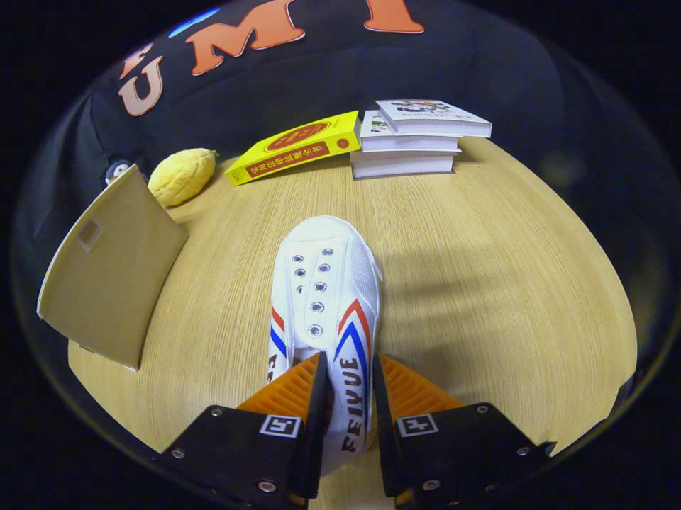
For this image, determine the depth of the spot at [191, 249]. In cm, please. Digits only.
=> 30.5
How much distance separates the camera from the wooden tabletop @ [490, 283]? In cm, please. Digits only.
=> 17.6
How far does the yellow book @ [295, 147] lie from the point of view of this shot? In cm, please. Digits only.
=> 33.7
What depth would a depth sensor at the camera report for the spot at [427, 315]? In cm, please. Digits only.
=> 17.1
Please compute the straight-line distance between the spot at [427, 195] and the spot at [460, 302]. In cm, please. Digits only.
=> 17.5
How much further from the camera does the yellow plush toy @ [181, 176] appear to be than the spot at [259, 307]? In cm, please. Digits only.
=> 16.7
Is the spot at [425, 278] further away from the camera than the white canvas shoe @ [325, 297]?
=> yes
